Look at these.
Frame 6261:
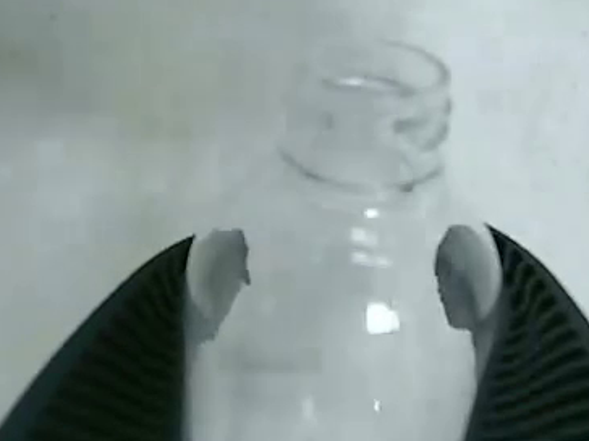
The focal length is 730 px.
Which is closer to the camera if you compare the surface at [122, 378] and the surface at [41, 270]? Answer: The surface at [122, 378] is in front.
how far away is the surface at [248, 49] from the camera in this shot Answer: It's about 13 cm away.
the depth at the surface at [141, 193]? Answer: Approximately 15 cm.
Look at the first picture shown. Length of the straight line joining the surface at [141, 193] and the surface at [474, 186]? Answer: About 7 cm, straight-line.
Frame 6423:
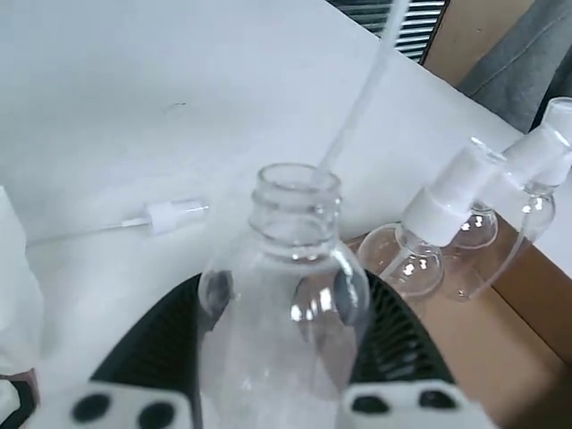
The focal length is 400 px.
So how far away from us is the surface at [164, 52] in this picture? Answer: Its depth is about 45 cm.
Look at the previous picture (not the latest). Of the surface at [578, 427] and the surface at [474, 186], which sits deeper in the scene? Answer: The more distant is the surface at [474, 186].
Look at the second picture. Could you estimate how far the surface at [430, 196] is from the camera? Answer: 16 cm or so.
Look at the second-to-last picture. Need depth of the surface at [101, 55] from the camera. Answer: Maybe 14 cm.
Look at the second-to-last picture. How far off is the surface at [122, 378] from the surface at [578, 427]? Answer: Roughly 6 cm.
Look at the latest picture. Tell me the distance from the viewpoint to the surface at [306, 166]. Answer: 35 cm or so.
